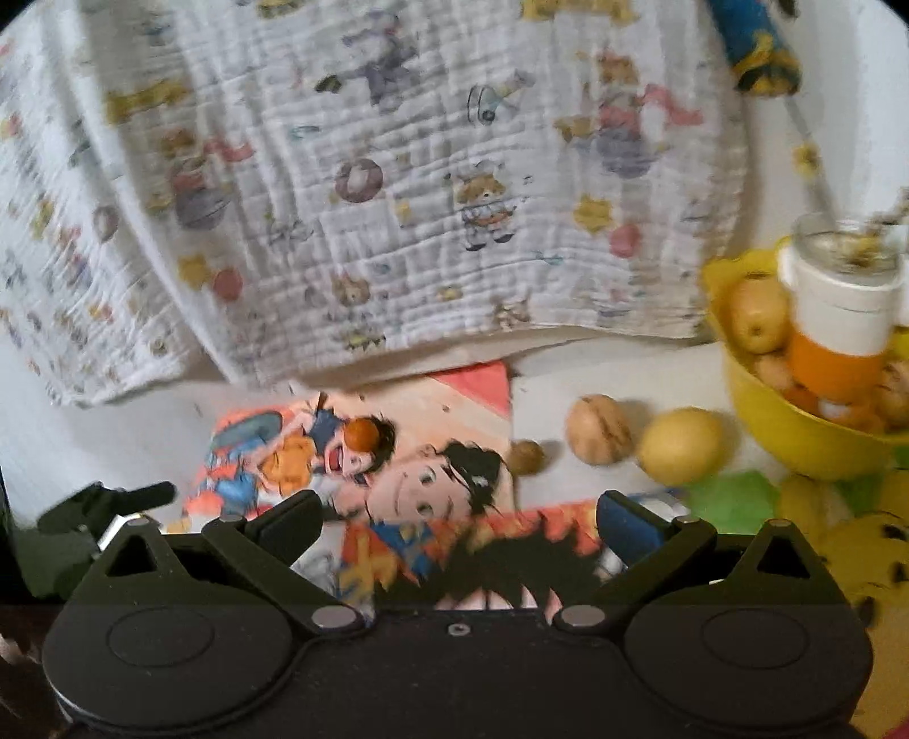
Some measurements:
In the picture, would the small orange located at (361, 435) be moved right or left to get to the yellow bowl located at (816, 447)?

Right.

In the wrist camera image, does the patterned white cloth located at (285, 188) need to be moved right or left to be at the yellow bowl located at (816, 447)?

Right.

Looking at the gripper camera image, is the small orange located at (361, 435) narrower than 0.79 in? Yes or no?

No.

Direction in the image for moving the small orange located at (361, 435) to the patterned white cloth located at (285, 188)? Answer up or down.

Up.

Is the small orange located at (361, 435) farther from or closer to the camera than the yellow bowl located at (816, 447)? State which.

Farther.

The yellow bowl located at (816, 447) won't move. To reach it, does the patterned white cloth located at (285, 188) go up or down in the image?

Down.

